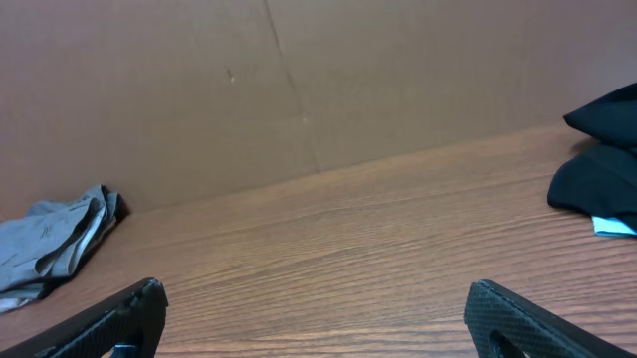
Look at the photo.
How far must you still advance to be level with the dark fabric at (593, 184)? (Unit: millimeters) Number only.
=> 245
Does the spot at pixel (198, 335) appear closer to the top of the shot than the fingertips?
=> no
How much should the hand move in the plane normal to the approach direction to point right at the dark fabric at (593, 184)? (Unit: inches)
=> 11.9 right, 3.2 down
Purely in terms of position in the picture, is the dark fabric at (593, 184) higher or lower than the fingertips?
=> higher
